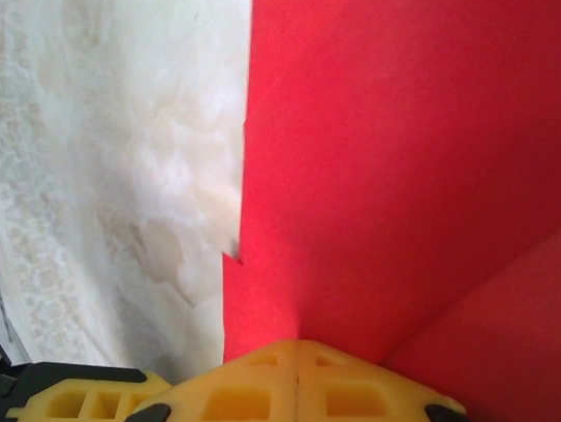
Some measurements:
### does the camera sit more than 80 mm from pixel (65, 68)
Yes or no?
yes

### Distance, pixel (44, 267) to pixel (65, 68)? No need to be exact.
around 18 cm

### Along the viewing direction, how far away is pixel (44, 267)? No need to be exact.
around 30 cm

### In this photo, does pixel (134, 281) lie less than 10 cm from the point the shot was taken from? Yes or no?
no

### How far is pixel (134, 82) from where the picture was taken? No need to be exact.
around 13 cm

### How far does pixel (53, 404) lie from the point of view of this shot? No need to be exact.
around 13 cm

